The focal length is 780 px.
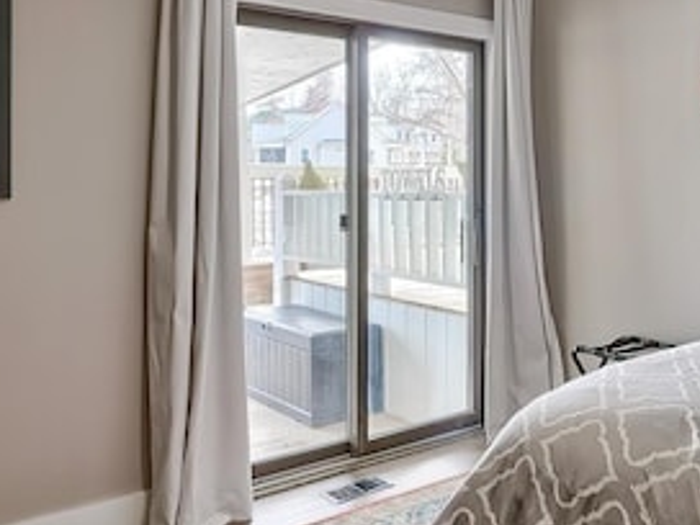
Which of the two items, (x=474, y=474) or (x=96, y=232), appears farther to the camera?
(x=96, y=232)

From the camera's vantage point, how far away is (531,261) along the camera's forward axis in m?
3.82

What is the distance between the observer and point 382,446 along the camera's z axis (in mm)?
3753

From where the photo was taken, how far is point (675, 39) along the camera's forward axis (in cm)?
323

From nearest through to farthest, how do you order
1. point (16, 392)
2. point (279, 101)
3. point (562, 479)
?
point (562, 479), point (16, 392), point (279, 101)

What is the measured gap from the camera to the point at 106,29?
283cm

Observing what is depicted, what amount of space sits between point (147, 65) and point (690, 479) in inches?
92.9

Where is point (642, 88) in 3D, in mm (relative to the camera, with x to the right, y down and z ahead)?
(1341, -797, 3392)

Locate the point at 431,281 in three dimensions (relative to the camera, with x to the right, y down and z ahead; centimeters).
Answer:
(42, 8, 397)

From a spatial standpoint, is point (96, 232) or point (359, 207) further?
point (359, 207)

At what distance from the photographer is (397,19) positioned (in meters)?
3.51

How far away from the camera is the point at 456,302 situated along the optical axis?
402 centimetres

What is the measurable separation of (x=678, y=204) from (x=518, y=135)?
856 millimetres

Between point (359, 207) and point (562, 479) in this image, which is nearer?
point (562, 479)

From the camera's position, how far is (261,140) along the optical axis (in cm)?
339

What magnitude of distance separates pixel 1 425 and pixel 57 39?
1.30 meters

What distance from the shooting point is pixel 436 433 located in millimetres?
3943

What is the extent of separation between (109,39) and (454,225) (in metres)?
1.91

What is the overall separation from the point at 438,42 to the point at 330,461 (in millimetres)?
2030

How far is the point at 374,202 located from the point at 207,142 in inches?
38.6

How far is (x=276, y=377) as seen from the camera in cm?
366

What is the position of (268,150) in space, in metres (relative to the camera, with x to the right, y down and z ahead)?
(-0.34, -0.50, 3.42)

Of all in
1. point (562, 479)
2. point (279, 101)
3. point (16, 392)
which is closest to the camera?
point (562, 479)
